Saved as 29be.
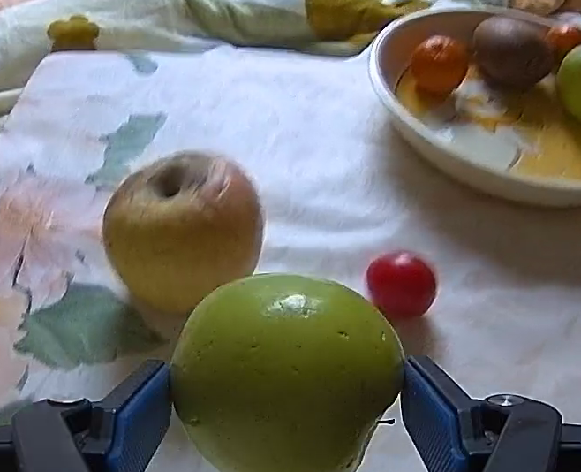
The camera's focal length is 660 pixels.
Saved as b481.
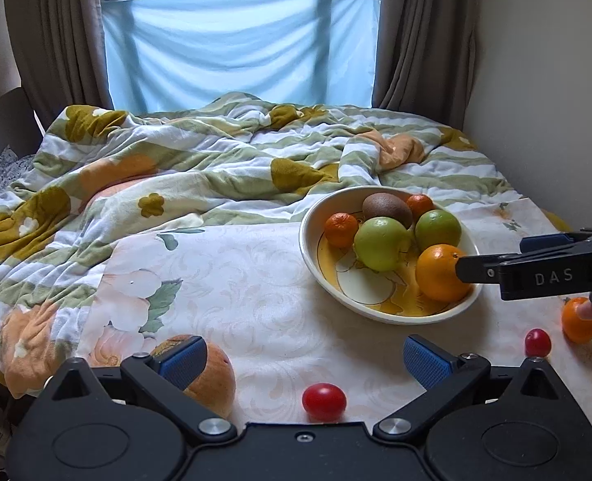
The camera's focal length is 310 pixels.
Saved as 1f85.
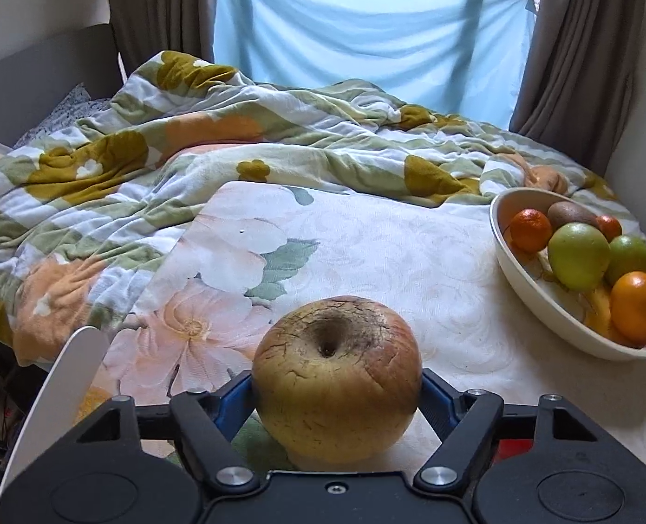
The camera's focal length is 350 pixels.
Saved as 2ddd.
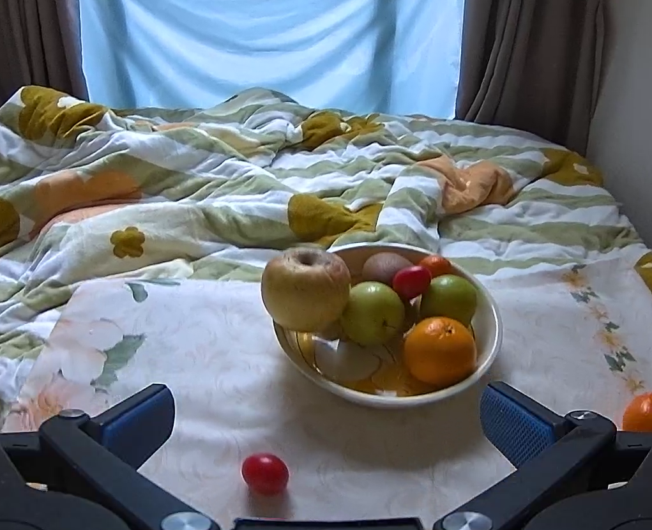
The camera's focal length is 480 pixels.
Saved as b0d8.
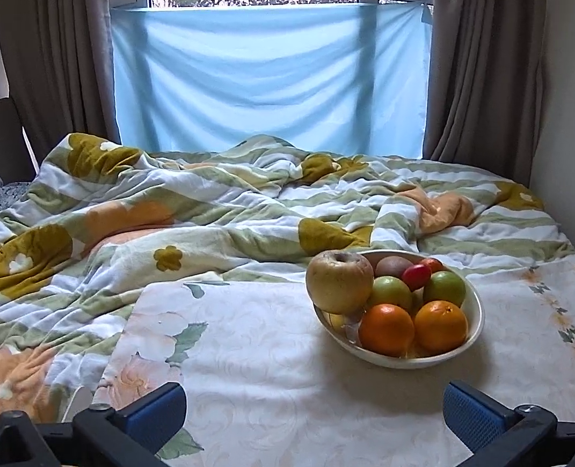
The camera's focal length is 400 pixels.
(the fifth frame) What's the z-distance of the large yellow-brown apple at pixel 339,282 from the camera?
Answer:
15.2 inches
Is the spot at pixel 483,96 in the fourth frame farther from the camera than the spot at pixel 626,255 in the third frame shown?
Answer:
yes
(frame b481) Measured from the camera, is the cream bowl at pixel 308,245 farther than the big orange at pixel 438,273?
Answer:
yes
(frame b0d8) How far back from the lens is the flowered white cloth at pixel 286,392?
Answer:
14.3 inches
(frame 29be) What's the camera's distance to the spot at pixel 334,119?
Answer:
15.7 inches
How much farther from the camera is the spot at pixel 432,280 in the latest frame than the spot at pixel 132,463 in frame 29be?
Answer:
12.6 inches
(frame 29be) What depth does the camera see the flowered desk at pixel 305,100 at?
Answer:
16.2 inches
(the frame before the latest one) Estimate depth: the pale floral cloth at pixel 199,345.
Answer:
16.1 inches
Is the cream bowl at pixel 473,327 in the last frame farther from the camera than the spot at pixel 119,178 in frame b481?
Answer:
no
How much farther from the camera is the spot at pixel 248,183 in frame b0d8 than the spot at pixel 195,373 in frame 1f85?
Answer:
39.9 inches
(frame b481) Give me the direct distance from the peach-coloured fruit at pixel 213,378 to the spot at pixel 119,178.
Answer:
29.5 inches
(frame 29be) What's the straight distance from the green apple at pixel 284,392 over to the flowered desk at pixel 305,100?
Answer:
12.2 inches
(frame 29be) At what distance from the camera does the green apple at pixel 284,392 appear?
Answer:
4.9 inches
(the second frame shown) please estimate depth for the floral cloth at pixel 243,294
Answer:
11.3 inches
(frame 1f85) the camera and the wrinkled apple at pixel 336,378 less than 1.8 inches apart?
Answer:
no
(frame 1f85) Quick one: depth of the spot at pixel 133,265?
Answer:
18.8 inches
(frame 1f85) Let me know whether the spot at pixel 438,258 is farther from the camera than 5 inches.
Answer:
yes
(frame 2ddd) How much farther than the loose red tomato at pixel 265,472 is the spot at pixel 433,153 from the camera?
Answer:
30.6 inches
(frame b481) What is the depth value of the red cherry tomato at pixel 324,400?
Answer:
7.5 inches
